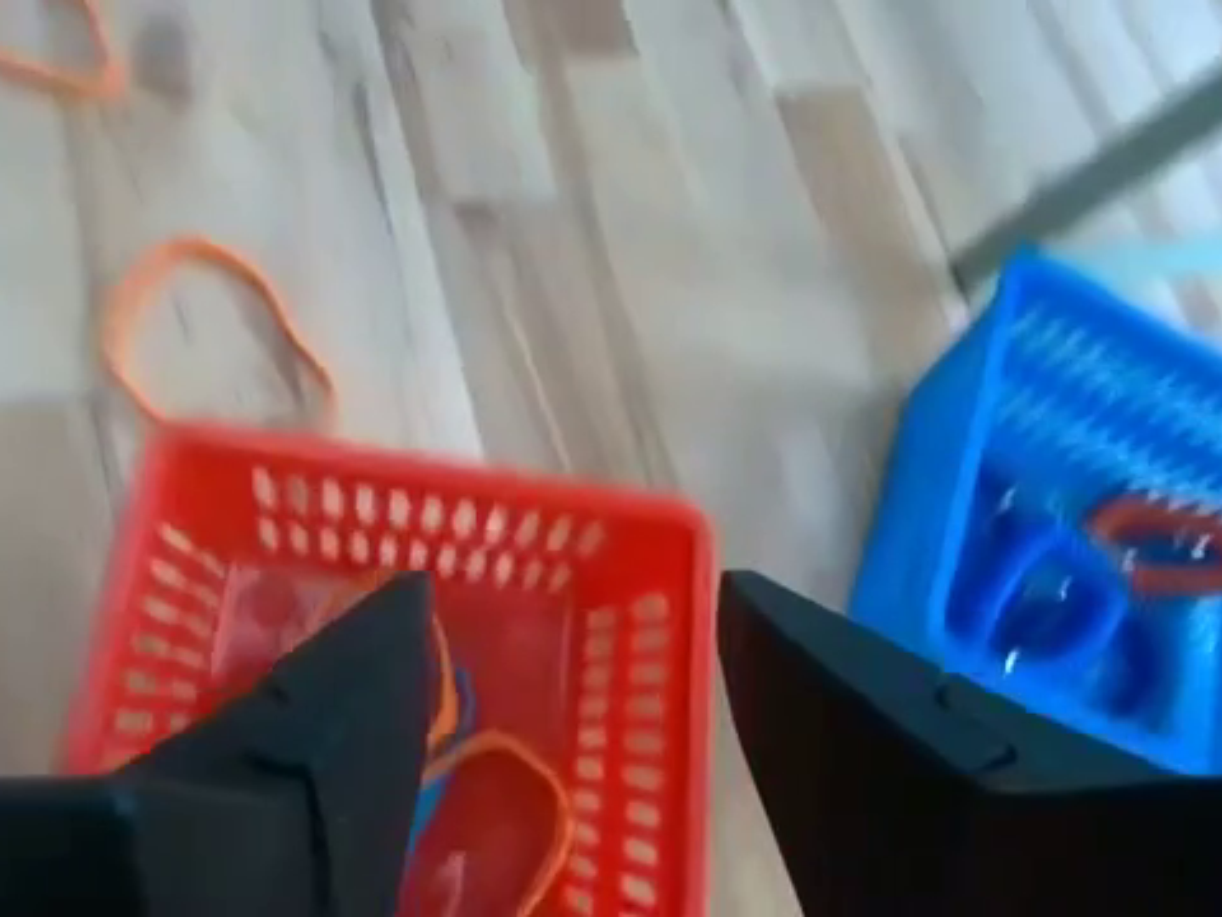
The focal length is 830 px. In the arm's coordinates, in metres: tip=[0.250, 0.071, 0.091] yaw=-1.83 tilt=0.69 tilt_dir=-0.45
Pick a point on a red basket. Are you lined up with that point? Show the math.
Red basket: at (523, 638)
Spot straight below the gripper: (495, 660)
Offset right in the picture ≈ 0.007 m
Offset up in the picture ≈ 0.005 m
Picture right, in the arm's axes = (cos(yaw), sin(yaw)) = (cos(-1.83), sin(-1.83)) = (-0.256, -0.967)
Picture up, in the arm's axes = (-sin(yaw), cos(yaw)) = (0.967, -0.256)
Move = offset right · picture right + offset up · picture up = 0.007 · (-0.256, -0.967) + 0.005 · (0.967, -0.256) = (0.003, -0.008) m
Goal = tip + move = (0.250, 0.071) + (0.003, -0.008) = (0.253, 0.063) m
Distance to move = √(0.003² + (-0.008)²) = 0.009 m
Lined up (within 0.02 m)? 0.009 < 0.02, so yes
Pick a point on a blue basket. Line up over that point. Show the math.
Blue basket: at (1108, 510)
Spot straight below the gripper: (495, 660)
Offset right in the picture ≈ 0.189 m
Offset up in the picture ≈ 0.046 m
Picture right, in the arm's axes = (cos(yaw), sin(yaw)) = (cos(-1.83), sin(-1.83)) = (-0.256, -0.967)
Picture up, in the arm's axes = (-sin(yaw), cos(yaw)) = (0.967, -0.256)
Move = offset right · picture right + offset up · picture up = 0.189 · (-0.256, -0.967) + 0.046 · (0.967, -0.256) = (-0.004, -0.195) m
Goal = tip + move = (0.250, 0.071) + (-0.004, -0.195) = (0.246, -0.124) m
Distance to move = √((-0.004)² + (-0.195)²) = 0.195 m
Lined up to begin with (within 0.02 m)? 0.195 ≥ 0.02, so no
